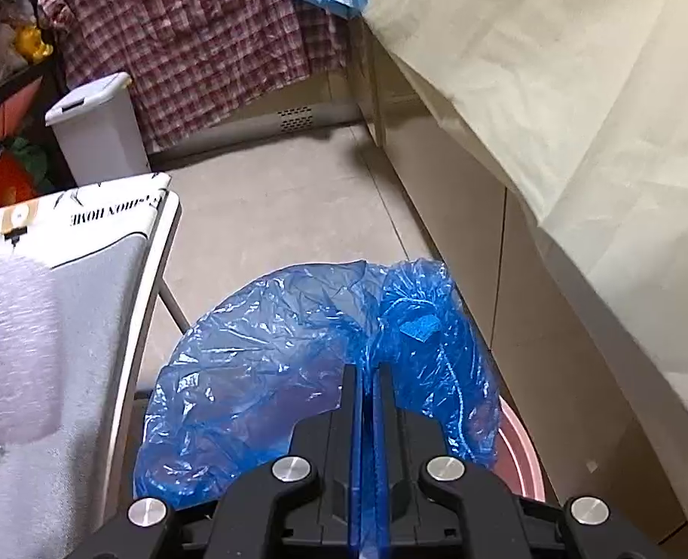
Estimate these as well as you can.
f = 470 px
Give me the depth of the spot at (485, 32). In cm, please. About 20 centimeters
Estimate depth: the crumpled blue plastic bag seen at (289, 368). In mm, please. About 119 millimeters
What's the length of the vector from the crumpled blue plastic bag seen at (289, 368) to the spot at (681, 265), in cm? About 10 centimeters
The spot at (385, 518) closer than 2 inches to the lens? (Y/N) N
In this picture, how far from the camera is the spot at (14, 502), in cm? About 21 centimeters
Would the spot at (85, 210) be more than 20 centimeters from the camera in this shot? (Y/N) Y
